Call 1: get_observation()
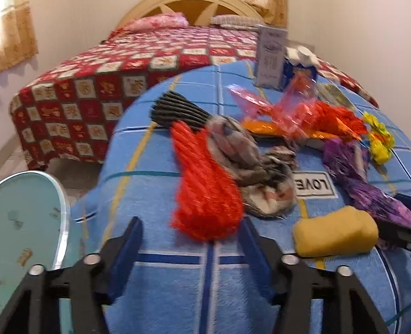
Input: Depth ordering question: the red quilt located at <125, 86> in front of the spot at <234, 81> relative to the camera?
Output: no
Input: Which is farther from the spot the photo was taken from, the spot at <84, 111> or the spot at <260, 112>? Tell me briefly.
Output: The spot at <84, 111>.
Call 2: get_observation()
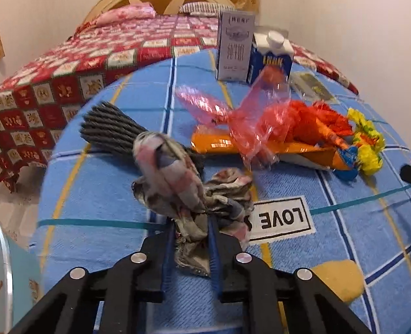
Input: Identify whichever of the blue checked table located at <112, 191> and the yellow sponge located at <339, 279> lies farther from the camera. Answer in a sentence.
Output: The blue checked table is deeper.
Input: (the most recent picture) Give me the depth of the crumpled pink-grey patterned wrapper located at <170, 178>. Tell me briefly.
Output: Roughly 10 cm from the viewpoint.
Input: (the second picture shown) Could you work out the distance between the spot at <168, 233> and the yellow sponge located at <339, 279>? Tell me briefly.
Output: Straight line: 10 cm.
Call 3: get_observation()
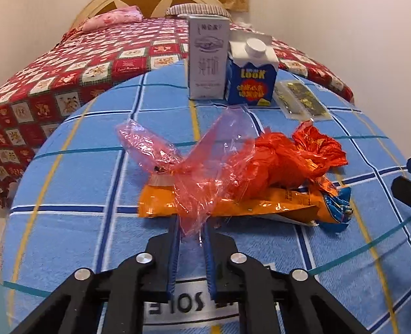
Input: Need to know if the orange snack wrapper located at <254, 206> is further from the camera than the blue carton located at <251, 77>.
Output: no
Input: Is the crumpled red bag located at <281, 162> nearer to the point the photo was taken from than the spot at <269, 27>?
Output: yes
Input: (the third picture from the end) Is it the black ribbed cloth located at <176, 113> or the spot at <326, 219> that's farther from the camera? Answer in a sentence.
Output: That's the black ribbed cloth located at <176, 113>.
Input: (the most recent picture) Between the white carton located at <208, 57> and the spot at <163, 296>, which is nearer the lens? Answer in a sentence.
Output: It looks like the spot at <163, 296> is nearer.
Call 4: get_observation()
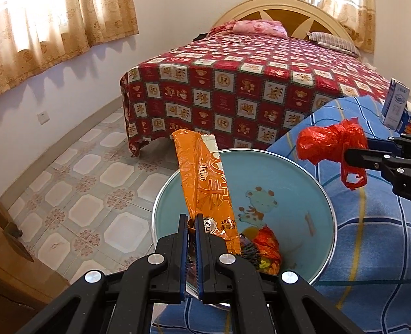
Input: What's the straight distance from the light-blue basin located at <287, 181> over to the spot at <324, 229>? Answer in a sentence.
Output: The distance is about 10 cm.
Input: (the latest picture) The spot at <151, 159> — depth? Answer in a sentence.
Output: It's 121 cm away.
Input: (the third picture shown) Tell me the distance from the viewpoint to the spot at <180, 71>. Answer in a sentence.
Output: Its depth is about 35 cm.
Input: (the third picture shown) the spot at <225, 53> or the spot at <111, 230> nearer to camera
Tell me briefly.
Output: Going with the spot at <111, 230>.
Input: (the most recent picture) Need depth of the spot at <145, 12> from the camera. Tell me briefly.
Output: Looks like 170 cm.
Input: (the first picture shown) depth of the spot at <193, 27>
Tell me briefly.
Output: Roughly 180 cm from the viewpoint.
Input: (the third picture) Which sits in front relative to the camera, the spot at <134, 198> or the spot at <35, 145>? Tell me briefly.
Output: Should be the spot at <134, 198>.
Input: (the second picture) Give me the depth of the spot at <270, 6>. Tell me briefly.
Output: About 183 cm from the camera.
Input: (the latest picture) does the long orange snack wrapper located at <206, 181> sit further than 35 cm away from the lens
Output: no
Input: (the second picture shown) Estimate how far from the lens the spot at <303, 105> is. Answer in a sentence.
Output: It's about 20 cm away.
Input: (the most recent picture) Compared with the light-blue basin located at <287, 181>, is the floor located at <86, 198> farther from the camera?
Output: yes
